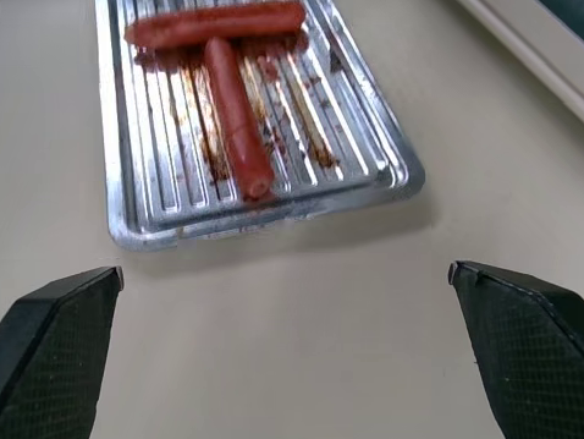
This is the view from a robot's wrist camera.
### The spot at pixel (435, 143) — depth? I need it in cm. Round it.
Maybe 27 cm.

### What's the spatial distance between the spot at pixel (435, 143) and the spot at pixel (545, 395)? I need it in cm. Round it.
Around 21 cm.

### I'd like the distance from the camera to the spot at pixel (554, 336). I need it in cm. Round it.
Around 7 cm.

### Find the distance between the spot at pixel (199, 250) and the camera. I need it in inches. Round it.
9 in, roughly.

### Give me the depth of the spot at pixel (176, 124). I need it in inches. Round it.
About 10 in.

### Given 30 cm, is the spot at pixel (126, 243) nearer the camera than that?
yes

